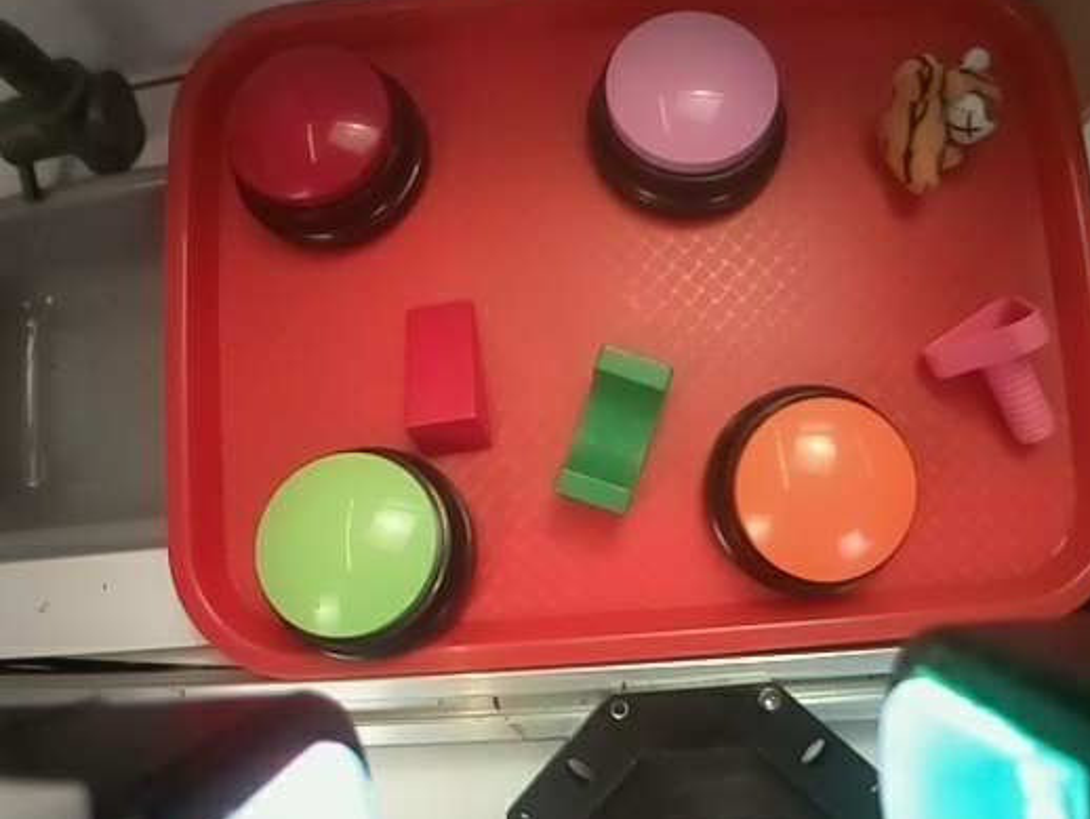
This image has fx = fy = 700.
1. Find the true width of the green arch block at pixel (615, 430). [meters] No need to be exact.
The real-world width of the green arch block at pixel (615, 430) is close to 0.03 meters.
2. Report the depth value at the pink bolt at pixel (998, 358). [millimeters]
The pink bolt at pixel (998, 358) sits 279 millimeters from the camera.
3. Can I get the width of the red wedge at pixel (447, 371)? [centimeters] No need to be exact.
The real-world width of the red wedge at pixel (447, 371) is close to 3 centimeters.
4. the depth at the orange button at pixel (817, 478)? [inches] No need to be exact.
The orange button at pixel (817, 478) is at a depth of 10 inches.
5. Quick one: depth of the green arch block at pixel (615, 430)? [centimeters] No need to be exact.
Looking through the camera, the green arch block at pixel (615, 430) is about 29 centimeters away.
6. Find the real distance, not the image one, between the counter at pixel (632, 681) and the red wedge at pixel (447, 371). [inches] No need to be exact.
Between the counter at pixel (632, 681) and the red wedge at pixel (447, 371), the distance is 6 inches.
